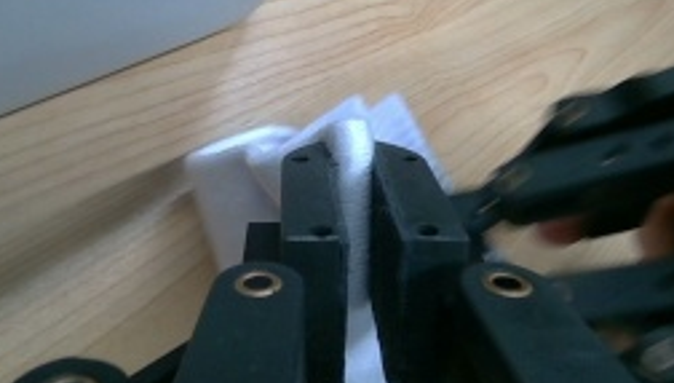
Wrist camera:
Query: Range to the surface at (x=335, y=344) (mm)? Return JSON.
Result: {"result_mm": 83}
Query: Could you estimate how far the surface at (x=490, y=330) is from the camera (mm)? Return JSON.
Result: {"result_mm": 66}
Query: The surface at (x=522, y=365) is how far from the camera (mm)? Return JSON.
Result: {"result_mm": 60}
Query: How big is the depth gap between the surface at (x=129, y=354) and the surface at (x=319, y=328) (mm)? Return JSON.
Result: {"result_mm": 103}
Query: Find the depth of the surface at (x=477, y=346). Answer in mm. Return JSON.
Result: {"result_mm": 68}
Query: i need the depth for the surface at (x=4, y=119)
Answer in mm. Return JSON.
Result: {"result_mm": 181}
Query: Distance between the surface at (x=319, y=328) and the surface at (x=4, y=119) please
Answer in mm. Return JSON.
Result: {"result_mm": 151}
Query: How far off is the surface at (x=522, y=365) from the surface at (x=477, y=346) (mm)? Return JSON.
Result: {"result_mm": 8}
